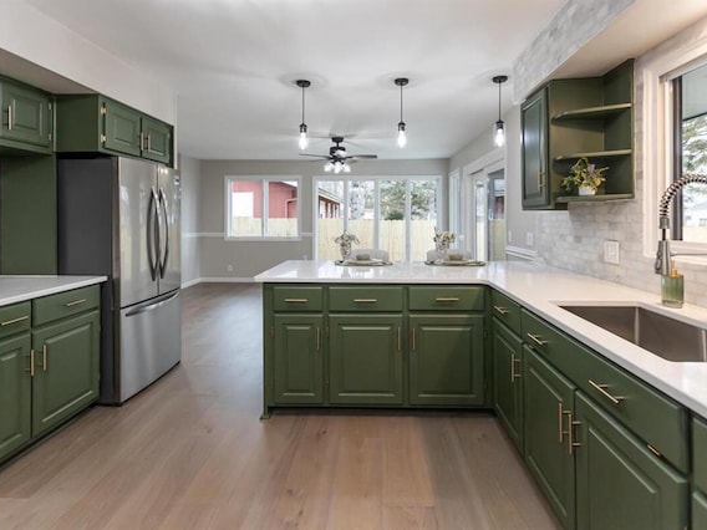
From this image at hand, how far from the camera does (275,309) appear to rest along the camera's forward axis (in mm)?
2946

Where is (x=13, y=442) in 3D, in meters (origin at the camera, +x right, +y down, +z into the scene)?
(-1.68, 0.88, 2.35)

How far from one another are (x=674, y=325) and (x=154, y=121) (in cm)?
375

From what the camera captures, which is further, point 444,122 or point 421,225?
point 421,225

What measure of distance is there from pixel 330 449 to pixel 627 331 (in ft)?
5.12

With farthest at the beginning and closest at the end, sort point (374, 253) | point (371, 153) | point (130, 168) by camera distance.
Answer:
point (371, 153) > point (374, 253) > point (130, 168)

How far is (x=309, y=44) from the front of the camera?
129 inches

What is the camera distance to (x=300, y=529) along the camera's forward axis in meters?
1.88

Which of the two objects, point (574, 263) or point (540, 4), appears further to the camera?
point (574, 263)

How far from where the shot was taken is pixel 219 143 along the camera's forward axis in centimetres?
753

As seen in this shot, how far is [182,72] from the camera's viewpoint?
3829mm

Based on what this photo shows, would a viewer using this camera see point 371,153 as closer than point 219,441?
No

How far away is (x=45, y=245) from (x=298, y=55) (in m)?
2.18

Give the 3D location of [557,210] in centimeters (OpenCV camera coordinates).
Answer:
(143, -38, 338)

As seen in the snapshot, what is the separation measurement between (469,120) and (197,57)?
3414 millimetres

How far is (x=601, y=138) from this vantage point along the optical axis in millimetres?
2795

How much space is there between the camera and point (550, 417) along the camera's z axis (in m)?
1.87

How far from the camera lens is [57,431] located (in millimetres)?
2781

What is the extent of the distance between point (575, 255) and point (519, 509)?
1794mm

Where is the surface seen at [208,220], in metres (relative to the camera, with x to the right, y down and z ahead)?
(-2.93, -0.89, 9.64)

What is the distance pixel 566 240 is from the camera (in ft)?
11.0

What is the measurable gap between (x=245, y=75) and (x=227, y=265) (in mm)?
6157

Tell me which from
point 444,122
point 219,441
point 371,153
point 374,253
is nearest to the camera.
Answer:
point 219,441
